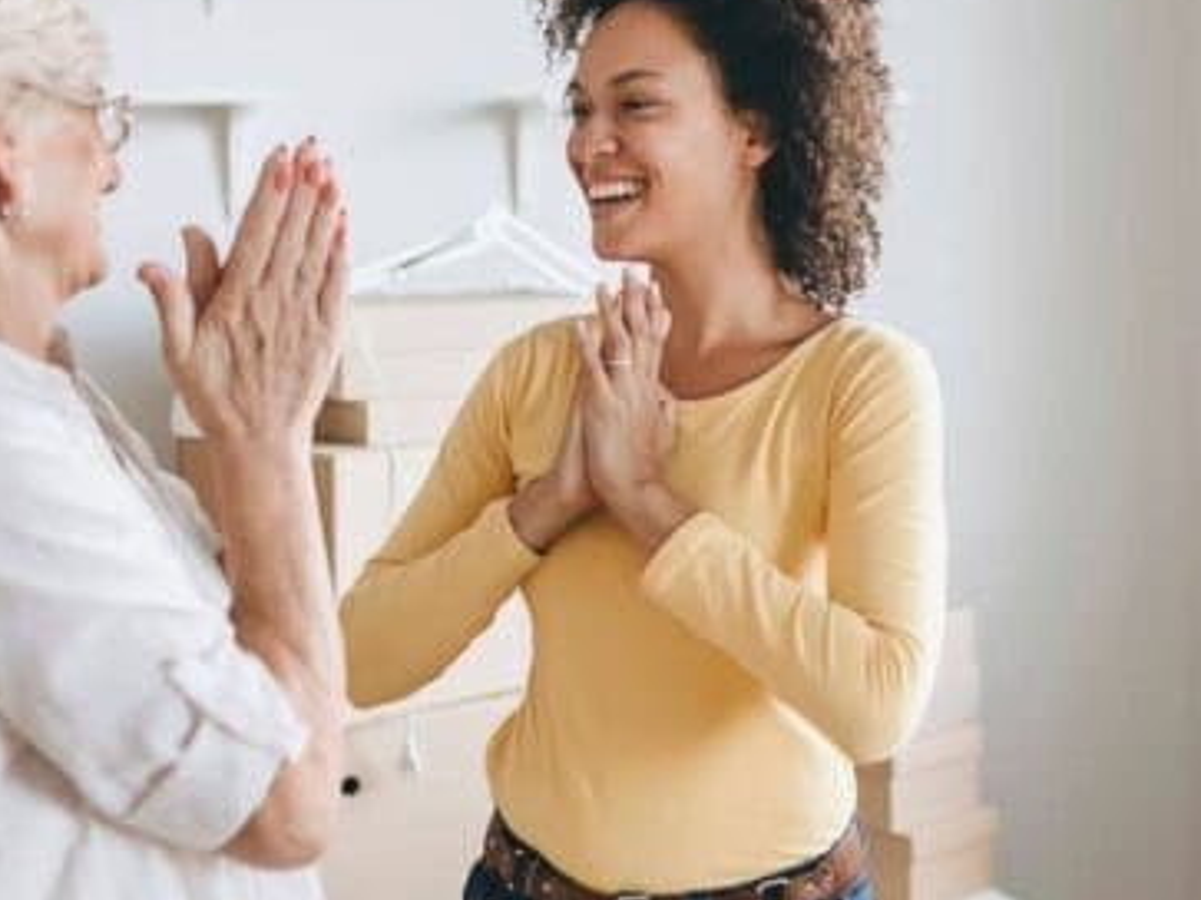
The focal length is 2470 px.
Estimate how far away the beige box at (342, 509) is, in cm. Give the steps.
Edge pixels: (176, 435), (364, 566)
Physical size ≈ 27.5 cm
Size in pixels = √((364 - 176)² + (566 - 435)²) = 229 px
Distance = focal length · physical size / size in pixels = 2470 · 27.5 / 229 = 296.6 cm
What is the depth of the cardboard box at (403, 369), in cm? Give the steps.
Edge pixels: (335, 376), (481, 372)
Physical size ≈ 18.0 cm
Size in pixels = √((481 - 335)² + (376 - 372)²) = 146 px
Distance = focal length · physical size / size in pixels = 2470 · 18.0 / 146 = 304.5 cm
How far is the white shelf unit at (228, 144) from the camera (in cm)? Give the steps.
Edge pixels: (131, 106), (265, 106)
Physical size ≈ 18.3 cm
Size in pixels = 265 - 131 = 134 px
Distance = focal length · physical size / size in pixels = 2470 · 18.3 / 134 = 337.3 cm
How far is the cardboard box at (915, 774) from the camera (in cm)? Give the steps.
Edge pixels: (859, 805), (983, 748)
Physical size ≈ 18.3 cm
Size in pixels = √((983 - 859)² + (805 - 748)²) = 136 px
Distance = focal length · physical size / size in pixels = 2470 · 18.3 / 136 = 332.4 cm
